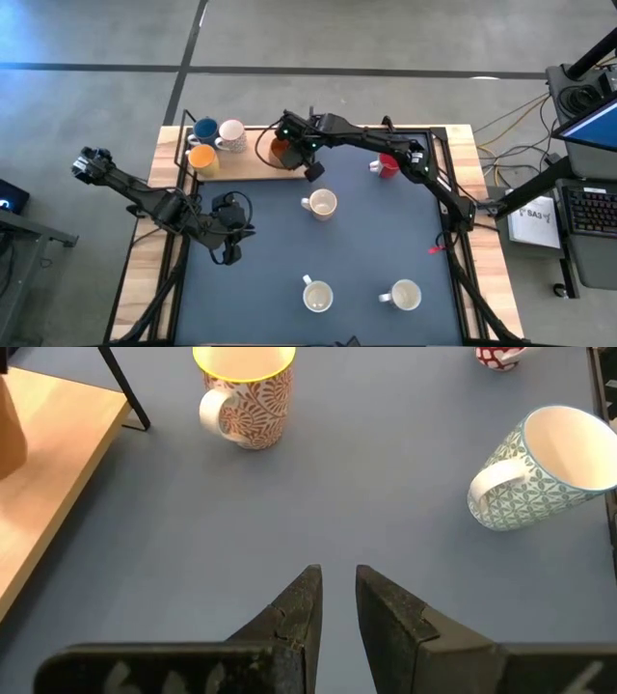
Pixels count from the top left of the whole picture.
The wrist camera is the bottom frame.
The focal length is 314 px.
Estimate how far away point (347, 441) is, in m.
0.365
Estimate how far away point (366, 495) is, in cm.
33.8
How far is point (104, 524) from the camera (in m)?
0.303
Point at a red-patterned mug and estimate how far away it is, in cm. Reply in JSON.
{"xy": [245, 391], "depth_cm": 25.8}
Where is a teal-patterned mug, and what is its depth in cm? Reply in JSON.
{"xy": [540, 468], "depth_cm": 23.7}
